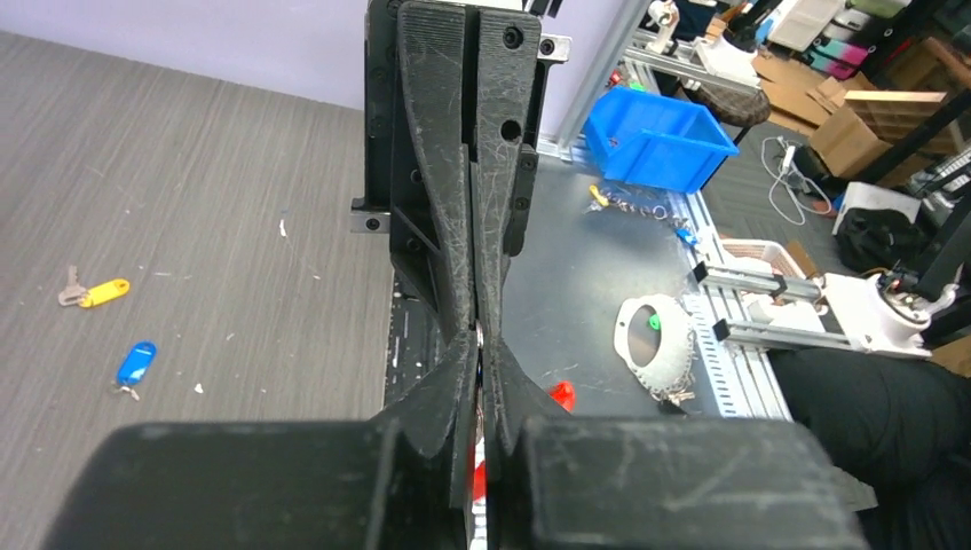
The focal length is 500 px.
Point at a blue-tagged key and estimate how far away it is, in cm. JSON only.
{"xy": [140, 358], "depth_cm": 50.5}
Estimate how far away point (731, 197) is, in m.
2.574
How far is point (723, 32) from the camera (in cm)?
132.6
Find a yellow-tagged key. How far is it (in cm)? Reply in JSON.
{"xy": [112, 289], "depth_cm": 53.9}
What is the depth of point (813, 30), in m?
3.985
